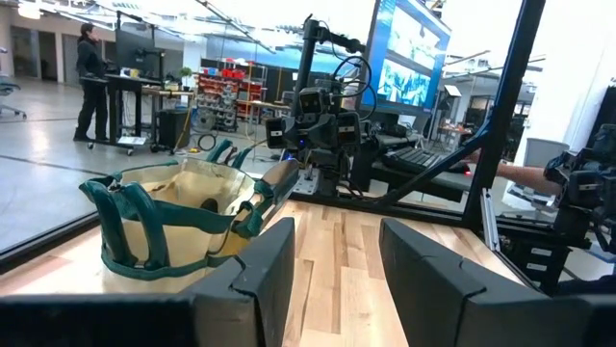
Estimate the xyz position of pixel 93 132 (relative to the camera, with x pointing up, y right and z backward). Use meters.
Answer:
(0.577, -2.837, -4.035)

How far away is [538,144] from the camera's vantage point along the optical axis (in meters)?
3.032

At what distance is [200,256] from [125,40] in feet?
14.189

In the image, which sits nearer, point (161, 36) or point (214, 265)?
point (214, 265)

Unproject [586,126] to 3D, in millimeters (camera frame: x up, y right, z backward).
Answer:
(514, 2841, -3170)

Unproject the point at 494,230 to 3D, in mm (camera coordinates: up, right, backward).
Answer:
(-126, 426, -718)

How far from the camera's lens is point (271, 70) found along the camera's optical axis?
14.728 ft

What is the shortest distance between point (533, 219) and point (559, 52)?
3.351 metres

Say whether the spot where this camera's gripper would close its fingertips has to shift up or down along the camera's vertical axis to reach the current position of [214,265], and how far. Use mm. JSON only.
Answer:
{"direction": "down", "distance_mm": 67}

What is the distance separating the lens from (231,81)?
4461 millimetres

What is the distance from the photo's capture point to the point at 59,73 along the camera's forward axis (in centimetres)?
488.1

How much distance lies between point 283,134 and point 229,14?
450.1cm

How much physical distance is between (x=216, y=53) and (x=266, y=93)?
37.67 inches

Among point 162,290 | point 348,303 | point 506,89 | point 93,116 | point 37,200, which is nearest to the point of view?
point 162,290

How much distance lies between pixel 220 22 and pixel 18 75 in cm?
332.1

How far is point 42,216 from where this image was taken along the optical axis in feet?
6.663

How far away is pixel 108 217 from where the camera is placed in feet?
0.793

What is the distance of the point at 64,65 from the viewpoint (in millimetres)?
4893

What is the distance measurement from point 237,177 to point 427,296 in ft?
1.225

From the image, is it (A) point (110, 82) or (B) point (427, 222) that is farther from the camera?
(A) point (110, 82)

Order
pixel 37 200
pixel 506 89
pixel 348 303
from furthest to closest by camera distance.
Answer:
1. pixel 37 200
2. pixel 506 89
3. pixel 348 303

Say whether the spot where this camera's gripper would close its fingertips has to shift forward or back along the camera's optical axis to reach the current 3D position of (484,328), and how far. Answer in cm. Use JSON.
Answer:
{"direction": "back", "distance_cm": 5.6}

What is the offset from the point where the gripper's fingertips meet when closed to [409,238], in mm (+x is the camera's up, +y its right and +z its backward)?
(2, 18, 22)

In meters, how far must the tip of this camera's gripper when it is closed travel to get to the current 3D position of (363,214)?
0.679

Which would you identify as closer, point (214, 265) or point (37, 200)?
point (214, 265)

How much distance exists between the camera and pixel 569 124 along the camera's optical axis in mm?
3244

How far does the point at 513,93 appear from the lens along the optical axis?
70.3 cm
